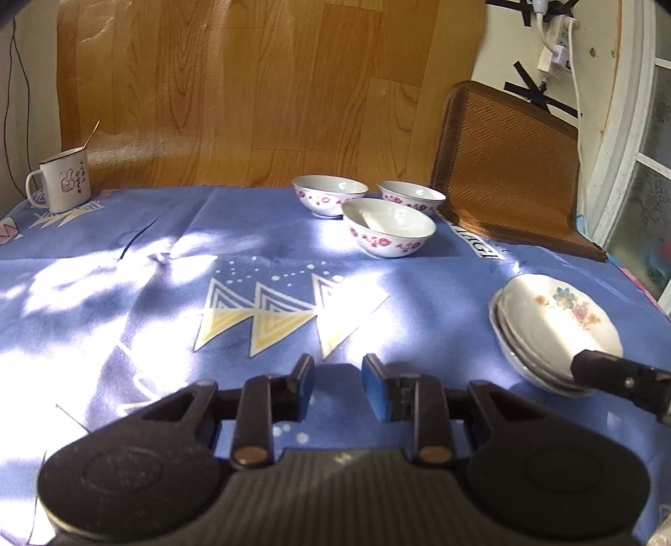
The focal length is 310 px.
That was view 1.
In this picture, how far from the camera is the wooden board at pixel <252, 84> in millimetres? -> around 404 millimeters
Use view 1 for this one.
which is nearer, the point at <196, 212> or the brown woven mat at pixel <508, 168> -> the point at <196, 212>
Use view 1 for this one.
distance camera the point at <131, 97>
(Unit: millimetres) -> around 365 millimeters
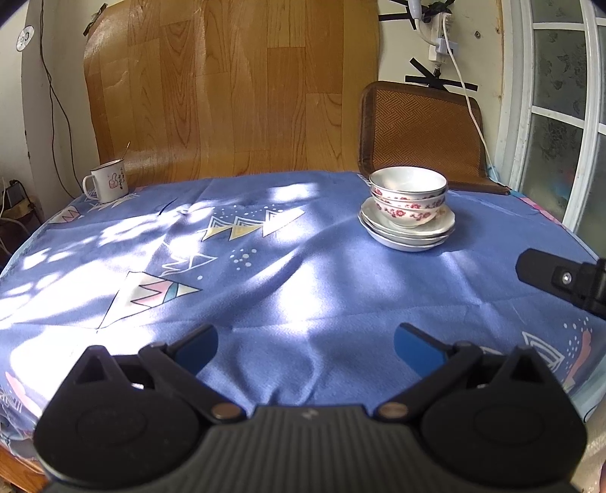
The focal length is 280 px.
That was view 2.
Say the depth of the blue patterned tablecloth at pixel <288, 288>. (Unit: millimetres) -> around 268 millimeters
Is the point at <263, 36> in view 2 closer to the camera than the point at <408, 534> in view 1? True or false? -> false
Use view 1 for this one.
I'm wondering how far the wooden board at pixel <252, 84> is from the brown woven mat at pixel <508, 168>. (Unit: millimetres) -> around 469 millimeters
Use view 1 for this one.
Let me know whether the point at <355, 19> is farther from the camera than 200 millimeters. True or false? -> true
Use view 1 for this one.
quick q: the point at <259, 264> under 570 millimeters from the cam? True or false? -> true
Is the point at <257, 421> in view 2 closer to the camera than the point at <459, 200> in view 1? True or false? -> true
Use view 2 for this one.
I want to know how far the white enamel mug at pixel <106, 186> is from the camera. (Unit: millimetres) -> around 505 millimeters
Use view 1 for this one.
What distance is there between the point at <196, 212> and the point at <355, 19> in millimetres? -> around 378 millimeters
